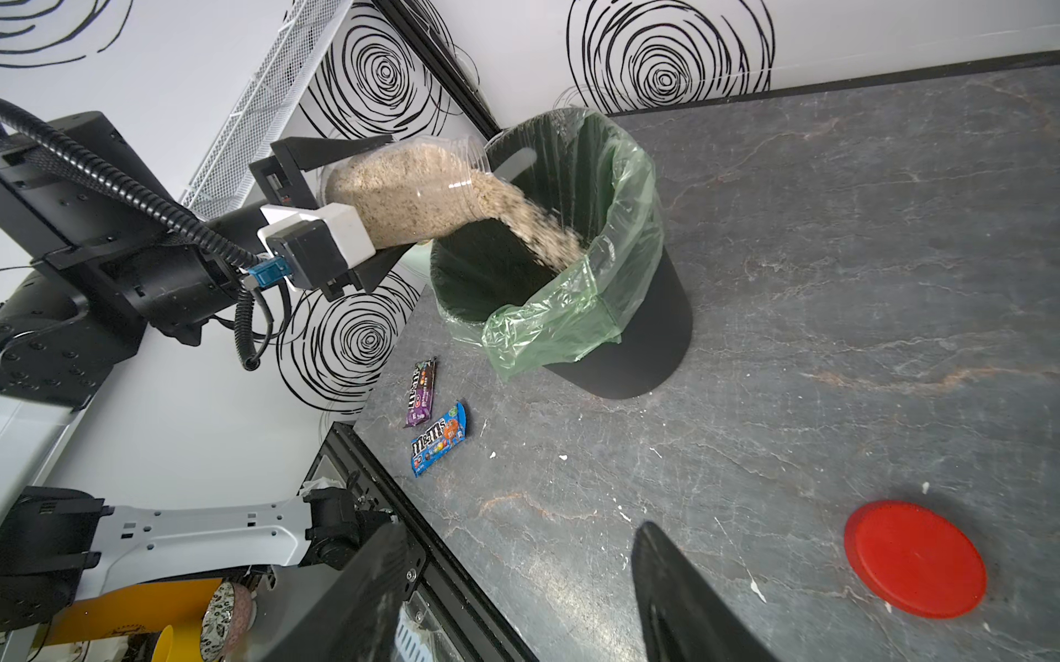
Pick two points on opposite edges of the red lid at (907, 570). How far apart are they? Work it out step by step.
Physical size ≈ 6.7 cm
Opposite edges: (887, 602), (941, 517)
Apparent size = √((941 − 887)² + (602 − 517)²) = 101 px
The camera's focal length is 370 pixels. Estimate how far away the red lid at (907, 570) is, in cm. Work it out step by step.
Depth = focal length × physical size / apparent size = 370 × 6.7 / 101 = 24.5 cm
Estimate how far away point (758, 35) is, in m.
0.471
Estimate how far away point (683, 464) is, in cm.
39.2
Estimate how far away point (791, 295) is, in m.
0.389
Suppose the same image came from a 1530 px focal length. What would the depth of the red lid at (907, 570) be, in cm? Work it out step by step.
Depth = focal length × physical size / apparent size = 1530 × 6.7 / 101 = 101.5 cm
